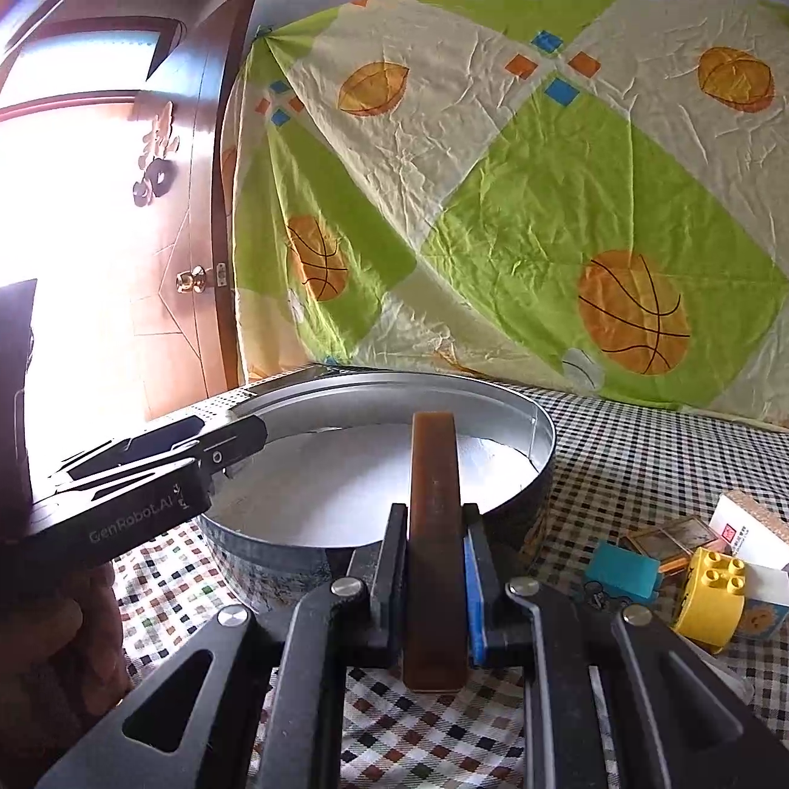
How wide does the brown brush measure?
The width of the brown brush is 1.5 cm.
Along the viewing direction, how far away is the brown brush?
The brown brush has a depth from the camera of 7.7 cm.
